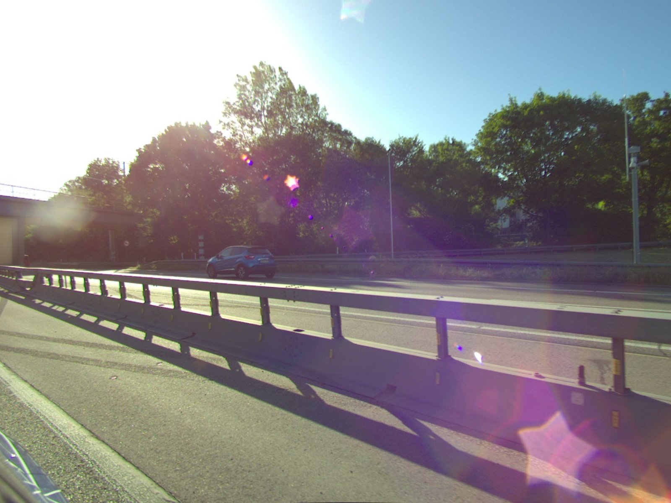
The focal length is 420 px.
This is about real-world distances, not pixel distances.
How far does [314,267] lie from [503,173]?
27.9 metres

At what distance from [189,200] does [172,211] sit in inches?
93.4

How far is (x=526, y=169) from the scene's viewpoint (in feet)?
132

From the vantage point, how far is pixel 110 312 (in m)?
9.36

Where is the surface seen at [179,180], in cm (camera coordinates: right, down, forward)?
(-1682, -744, 4587)

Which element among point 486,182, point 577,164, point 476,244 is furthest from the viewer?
point 476,244

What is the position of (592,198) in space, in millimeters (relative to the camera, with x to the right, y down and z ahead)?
(27912, -5638, 44493)

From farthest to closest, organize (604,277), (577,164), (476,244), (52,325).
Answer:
(476,244), (577,164), (604,277), (52,325)

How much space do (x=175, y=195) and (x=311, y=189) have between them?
15110 mm

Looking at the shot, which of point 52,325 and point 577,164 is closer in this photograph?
point 52,325

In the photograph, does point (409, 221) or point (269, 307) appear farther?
point (409, 221)

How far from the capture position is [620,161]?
38593 millimetres

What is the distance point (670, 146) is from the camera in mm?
40509

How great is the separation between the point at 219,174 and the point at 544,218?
38709 millimetres

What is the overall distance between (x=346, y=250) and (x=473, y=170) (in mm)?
17812

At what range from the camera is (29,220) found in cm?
4112

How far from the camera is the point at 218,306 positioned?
9705mm

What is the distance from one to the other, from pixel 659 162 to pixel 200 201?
48070 millimetres

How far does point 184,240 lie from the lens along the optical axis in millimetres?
50156

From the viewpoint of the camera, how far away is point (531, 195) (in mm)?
42124

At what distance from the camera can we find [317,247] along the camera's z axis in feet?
159

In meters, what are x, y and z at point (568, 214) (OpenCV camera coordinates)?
(25.17, -3.92, 44.46)
